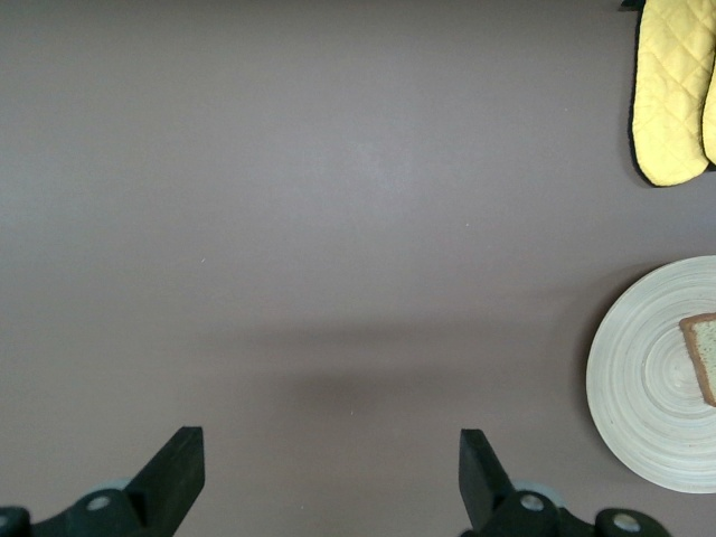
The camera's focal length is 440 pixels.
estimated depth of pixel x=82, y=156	552 millimetres
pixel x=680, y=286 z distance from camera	529 millimetres
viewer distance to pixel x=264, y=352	567 millimetres
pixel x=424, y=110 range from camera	539 millimetres
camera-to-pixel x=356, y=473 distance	579 millimetres
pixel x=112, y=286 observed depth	566 millimetres
